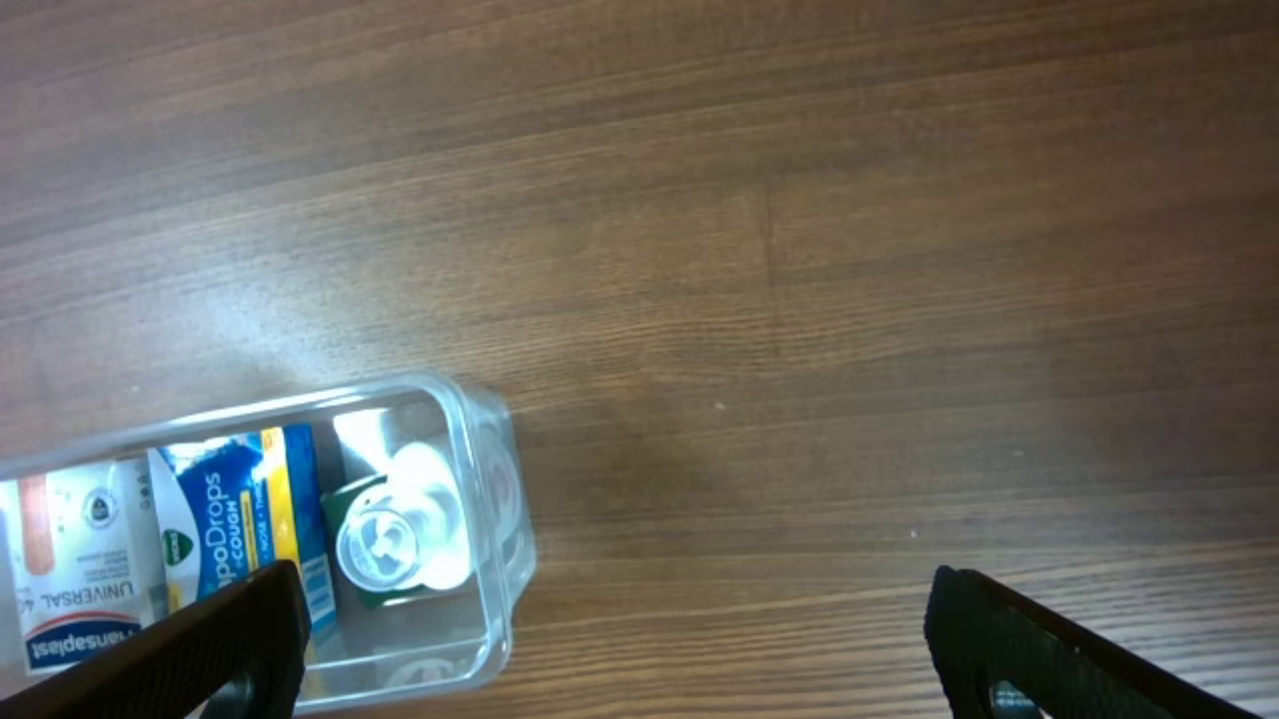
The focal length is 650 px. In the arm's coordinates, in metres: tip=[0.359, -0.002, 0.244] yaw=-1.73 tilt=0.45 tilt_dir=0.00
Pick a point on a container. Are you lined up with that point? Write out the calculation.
Container: pixel (384, 642)
Going straight down, the gripper lands at: (672, 431)
Gap right in the picture: about -0.163 m
Gap up in the picture: about -0.122 m
Picture right, in the arm's axes = (cos(yaw), sin(yaw)) = (cos(-1.73), sin(-1.73)) = (-0.159, -0.987)
Picture up, in the arm's axes = (-sin(yaw), cos(yaw)) = (0.987, -0.159)
Move = gap right * picture right + gap up * picture up = -0.163 * (-0.159, -0.987) + (-0.122) * (0.987, -0.159) = (-0.094, 0.180) m
New position = tip + move = (0.359, -0.002) + (-0.094, 0.180) = (0.265, 0.178) m
Length of the move = sqrt((-0.094)^2 + 0.180^2) = 0.203 m
Lined up (within 0.02 m)? 0.203 >= 0.02, so no
